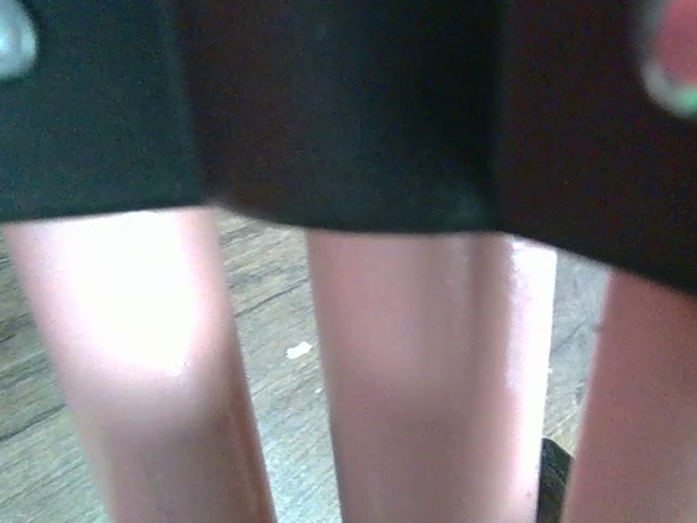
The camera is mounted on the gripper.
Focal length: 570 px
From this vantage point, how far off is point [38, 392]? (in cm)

14.0

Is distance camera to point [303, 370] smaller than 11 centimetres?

no

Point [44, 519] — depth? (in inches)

5.4

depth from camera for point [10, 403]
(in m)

0.136

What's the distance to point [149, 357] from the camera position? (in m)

0.054

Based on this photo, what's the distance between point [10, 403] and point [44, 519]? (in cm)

2.9

